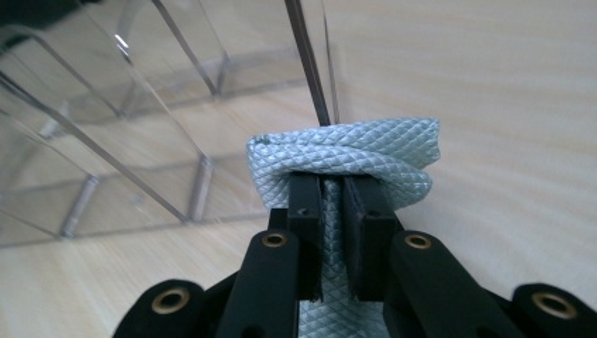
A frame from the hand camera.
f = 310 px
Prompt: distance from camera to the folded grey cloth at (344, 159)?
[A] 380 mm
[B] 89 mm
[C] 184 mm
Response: B

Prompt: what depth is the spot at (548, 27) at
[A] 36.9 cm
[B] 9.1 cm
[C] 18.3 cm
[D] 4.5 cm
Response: C

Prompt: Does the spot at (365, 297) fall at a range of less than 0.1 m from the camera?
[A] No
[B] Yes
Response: B

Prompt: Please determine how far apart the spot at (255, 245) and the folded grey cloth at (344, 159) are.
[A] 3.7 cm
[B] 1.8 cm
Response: A

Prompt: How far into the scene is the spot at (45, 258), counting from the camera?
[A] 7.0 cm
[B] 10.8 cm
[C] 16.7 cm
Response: C

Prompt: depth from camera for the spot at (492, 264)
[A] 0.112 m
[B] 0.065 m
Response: A

